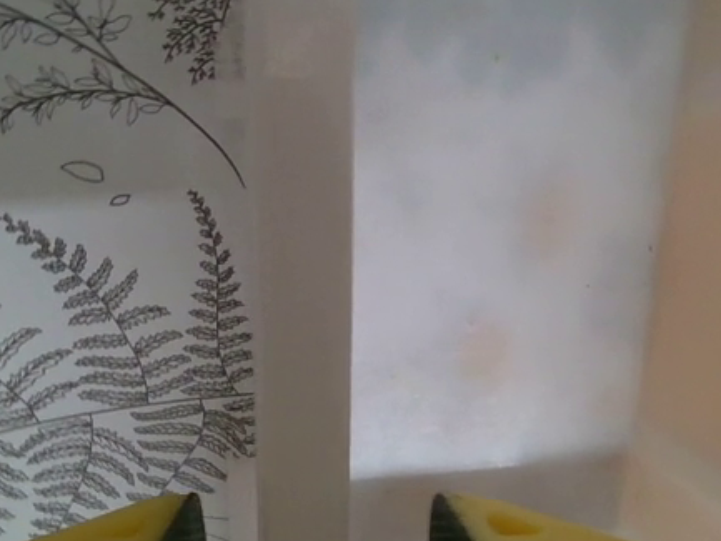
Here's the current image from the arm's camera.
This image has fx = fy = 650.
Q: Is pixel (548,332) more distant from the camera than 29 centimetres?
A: No.
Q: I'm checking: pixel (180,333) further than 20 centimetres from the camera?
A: No.
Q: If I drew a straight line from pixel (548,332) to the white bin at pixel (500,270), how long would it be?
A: ~2.2 centimetres.
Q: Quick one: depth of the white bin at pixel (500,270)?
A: ~16.0 centimetres.
